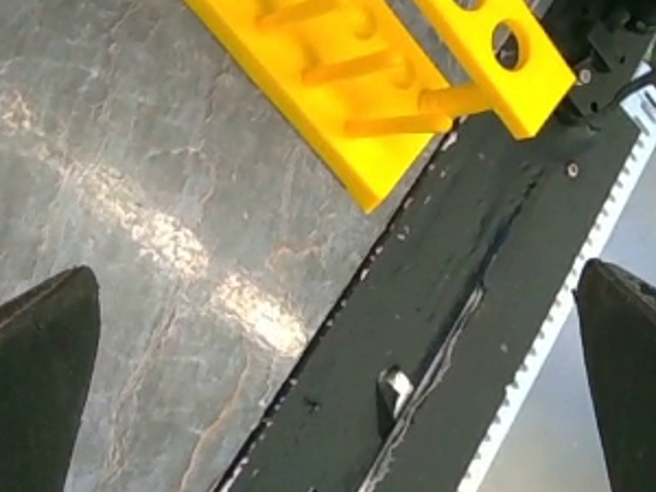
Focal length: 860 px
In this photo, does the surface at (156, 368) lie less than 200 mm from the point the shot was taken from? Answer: no
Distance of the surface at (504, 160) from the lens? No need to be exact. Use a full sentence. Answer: Seen from the camera, the surface at (504, 160) lies at a depth of 466 mm.
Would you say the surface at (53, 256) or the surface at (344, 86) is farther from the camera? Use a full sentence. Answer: Seen from the camera, of the surface at (53, 256) and the surface at (344, 86) the further one is the surface at (344, 86).
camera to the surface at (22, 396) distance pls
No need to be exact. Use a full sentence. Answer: The camera sees the surface at (22, 396) at a depth of 117 mm.
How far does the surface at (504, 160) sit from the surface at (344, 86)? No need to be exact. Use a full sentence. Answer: The straight-line distance between the surface at (344, 86) and the surface at (504, 160) is 117 mm.
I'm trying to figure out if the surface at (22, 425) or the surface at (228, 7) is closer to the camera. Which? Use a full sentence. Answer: When the surface at (22, 425) and the surface at (228, 7) are compared by distance to the camera, the closer is the surface at (22, 425).
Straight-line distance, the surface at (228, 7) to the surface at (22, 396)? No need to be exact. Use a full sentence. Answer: The vector from the surface at (228, 7) to the surface at (22, 396) has a length of 278 mm.
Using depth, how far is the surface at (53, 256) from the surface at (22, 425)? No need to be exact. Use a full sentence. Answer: The direct distance between the surface at (53, 256) and the surface at (22, 425) works out to 237 mm.
